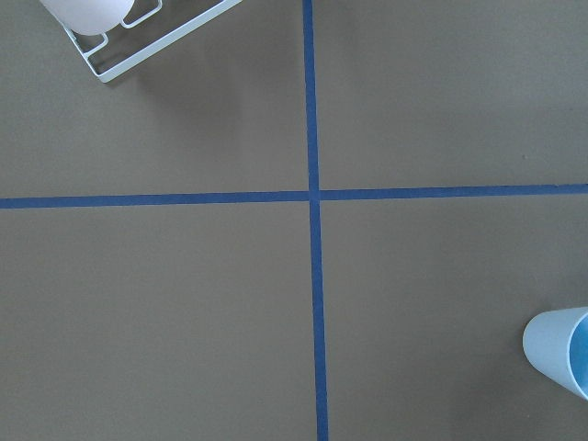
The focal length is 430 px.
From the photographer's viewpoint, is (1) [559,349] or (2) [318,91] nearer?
(1) [559,349]

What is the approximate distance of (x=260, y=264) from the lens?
1.309 ft

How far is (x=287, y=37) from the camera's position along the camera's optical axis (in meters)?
0.428

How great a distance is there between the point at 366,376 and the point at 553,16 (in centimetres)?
40.5

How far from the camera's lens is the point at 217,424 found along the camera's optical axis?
0.381m

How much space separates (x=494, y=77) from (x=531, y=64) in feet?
0.133

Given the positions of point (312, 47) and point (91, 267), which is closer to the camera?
point (91, 267)

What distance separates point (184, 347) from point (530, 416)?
319mm

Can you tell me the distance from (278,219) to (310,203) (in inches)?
1.31

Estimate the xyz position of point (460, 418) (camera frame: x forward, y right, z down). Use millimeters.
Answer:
(383, 149, 176)

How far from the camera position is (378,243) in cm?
40.2

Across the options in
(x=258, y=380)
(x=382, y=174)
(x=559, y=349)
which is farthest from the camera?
(x=382, y=174)

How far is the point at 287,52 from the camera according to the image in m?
0.426

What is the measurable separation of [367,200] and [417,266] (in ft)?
0.253

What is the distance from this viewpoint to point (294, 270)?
39.9 cm

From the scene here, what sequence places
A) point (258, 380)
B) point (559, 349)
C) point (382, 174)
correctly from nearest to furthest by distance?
point (559, 349)
point (258, 380)
point (382, 174)

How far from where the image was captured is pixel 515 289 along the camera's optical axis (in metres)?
0.397

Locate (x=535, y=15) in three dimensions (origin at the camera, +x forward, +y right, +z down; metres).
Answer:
(0.432, 0.245, -0.212)

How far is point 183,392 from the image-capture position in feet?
1.261

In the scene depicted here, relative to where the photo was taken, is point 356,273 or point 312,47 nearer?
point 356,273

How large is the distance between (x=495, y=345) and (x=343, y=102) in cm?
27.0

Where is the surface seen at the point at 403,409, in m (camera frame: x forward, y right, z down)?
(0.384, 0.098, 0.167)

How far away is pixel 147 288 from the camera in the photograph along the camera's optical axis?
1.298ft
